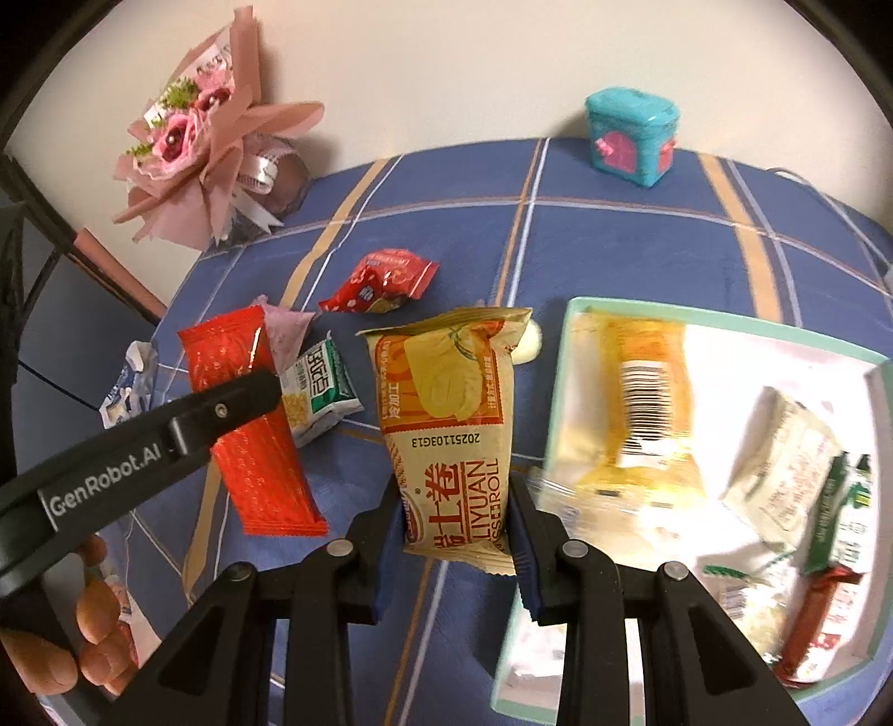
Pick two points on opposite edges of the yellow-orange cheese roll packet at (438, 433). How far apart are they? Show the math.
Actual size ≈ 8.3 cm
Opposite edges: (430, 558), (447, 312)
Size in pixels = √((447 - 430)² + (558 - 312)²) = 247 px
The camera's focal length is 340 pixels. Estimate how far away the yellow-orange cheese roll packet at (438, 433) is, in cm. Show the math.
Distance from the camera = focal length · actual size / size in pixels = 340 · 8.3 / 247 = 11.4 cm
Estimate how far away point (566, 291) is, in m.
0.225
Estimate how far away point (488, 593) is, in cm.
16.4
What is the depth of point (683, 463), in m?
0.127
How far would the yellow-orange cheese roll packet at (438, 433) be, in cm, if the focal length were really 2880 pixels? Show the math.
Distance from the camera = focal length · actual size / size in pixels = 2880 · 8.3 / 247 = 96.8 cm
